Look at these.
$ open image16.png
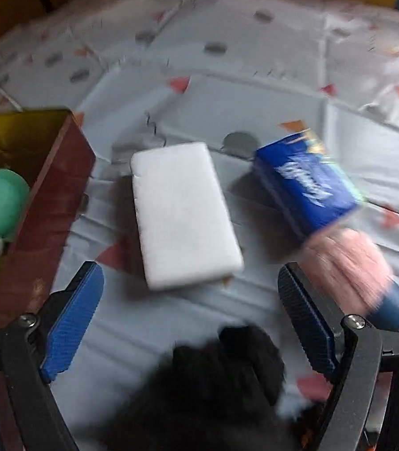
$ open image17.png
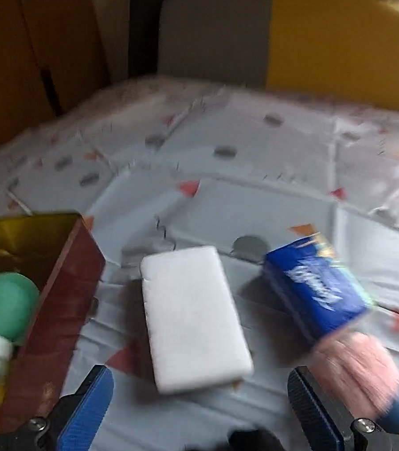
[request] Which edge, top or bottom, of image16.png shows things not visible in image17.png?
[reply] bottom
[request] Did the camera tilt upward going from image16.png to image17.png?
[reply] yes
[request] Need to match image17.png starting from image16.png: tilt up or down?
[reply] up
